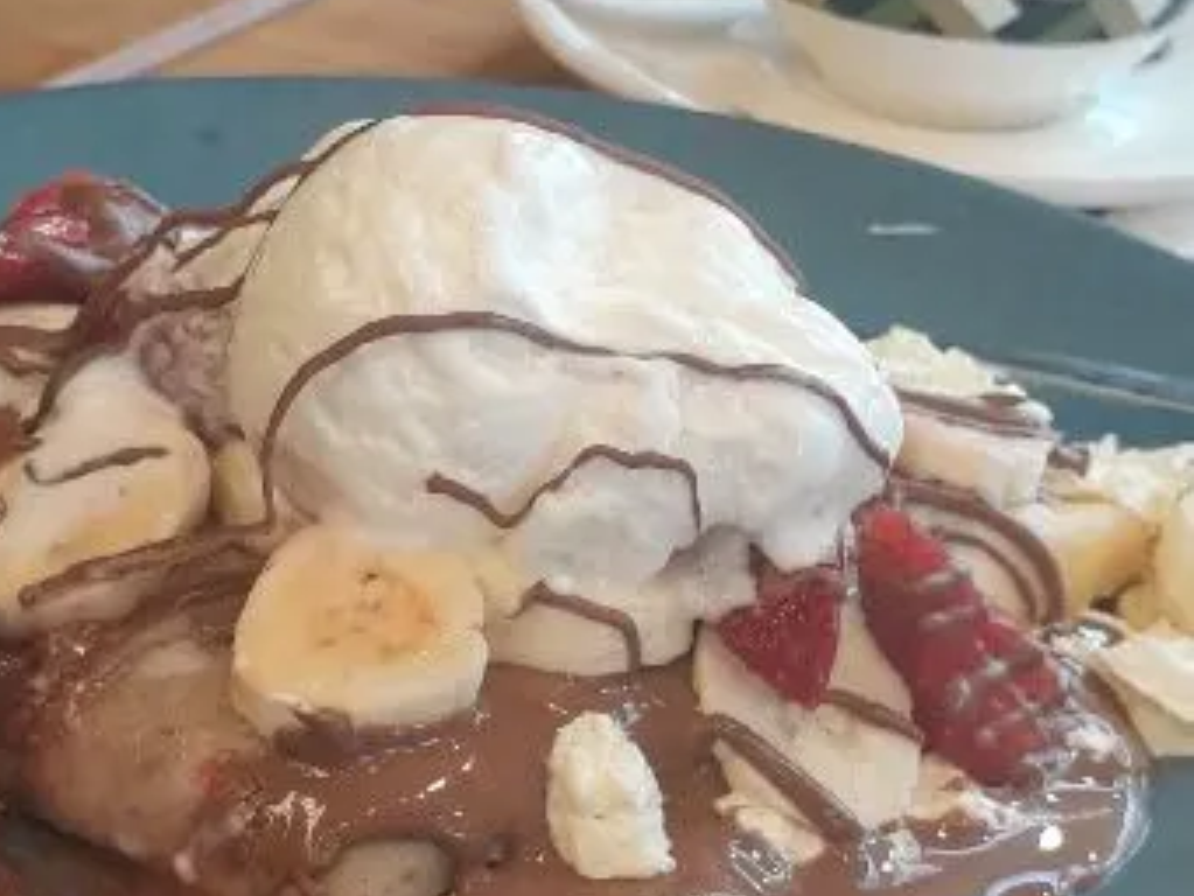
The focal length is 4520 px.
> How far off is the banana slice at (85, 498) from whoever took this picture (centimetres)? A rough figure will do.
57 centimetres
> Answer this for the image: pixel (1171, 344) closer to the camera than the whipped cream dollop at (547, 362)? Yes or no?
no
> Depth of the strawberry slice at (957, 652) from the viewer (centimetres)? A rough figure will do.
56 centimetres
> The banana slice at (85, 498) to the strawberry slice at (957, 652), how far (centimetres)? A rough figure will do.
11 centimetres
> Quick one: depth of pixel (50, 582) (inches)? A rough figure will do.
22 inches
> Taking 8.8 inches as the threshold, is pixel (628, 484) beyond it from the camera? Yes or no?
yes
